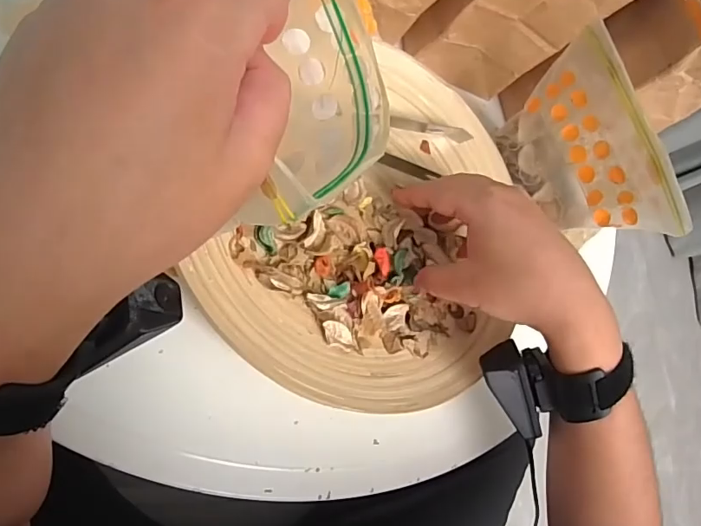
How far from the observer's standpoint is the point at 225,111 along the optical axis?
12.6 centimetres

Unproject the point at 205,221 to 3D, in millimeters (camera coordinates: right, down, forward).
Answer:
(-37, -11, 135)

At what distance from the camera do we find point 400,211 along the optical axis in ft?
1.33

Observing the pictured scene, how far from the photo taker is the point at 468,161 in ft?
1.46

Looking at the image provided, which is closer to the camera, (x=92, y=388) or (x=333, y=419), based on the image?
(x=92, y=388)

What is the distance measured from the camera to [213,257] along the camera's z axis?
0.31 meters

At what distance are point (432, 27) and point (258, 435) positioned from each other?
0.38 m

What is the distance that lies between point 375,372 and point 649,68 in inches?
13.62

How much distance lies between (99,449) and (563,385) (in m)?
0.28

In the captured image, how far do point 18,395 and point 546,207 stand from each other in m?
0.42

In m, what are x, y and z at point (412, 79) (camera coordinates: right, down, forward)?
(0.054, -0.157, 0.435)

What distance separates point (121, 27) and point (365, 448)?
1.058ft

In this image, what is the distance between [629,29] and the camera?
39.2cm

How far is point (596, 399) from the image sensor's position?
29.2 centimetres

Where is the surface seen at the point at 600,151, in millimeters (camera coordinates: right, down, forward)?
(202, -94, 393)

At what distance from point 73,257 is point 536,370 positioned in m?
0.29

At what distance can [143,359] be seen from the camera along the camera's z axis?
0.996 feet

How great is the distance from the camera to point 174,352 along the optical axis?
0.31 meters

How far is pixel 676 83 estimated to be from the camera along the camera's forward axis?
393mm
